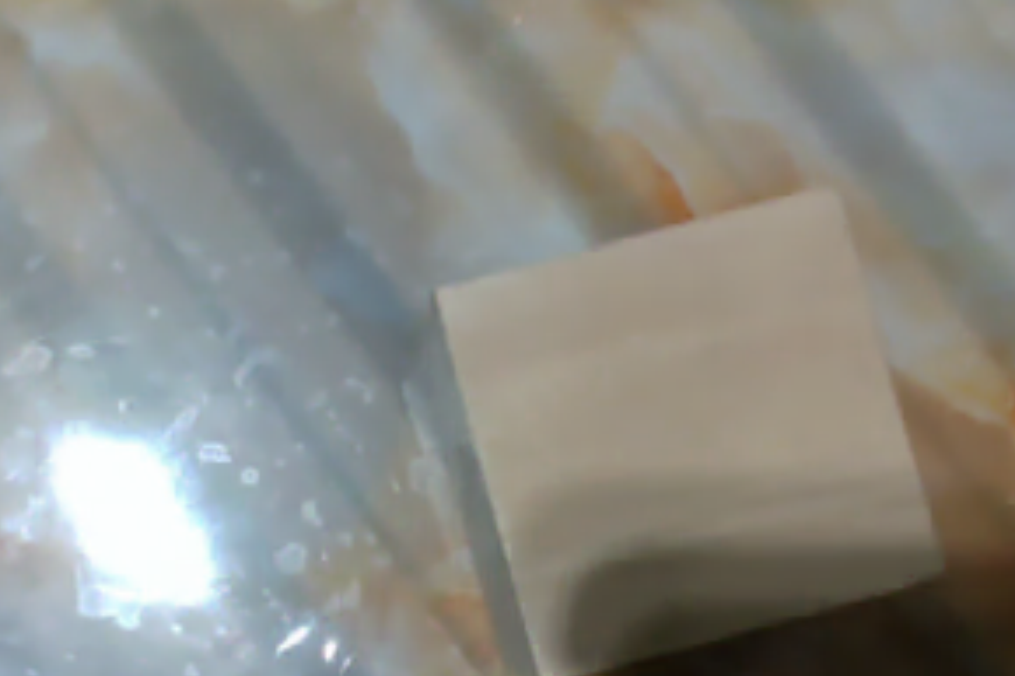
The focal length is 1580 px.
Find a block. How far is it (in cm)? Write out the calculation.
Pixel: (666, 355)
Endpoints: (486, 490), (888, 381)
Size in the image = sqrt((888 - 486)**2 + (490 - 381)**2) = 417 px
Actual size ~ 6.0 cm
Depth = focal length * actual size / size in the image = 1580 * 6.0 / 417 = 22.7 cm
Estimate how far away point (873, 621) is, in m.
0.28
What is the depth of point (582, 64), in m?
0.28
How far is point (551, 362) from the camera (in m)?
0.22
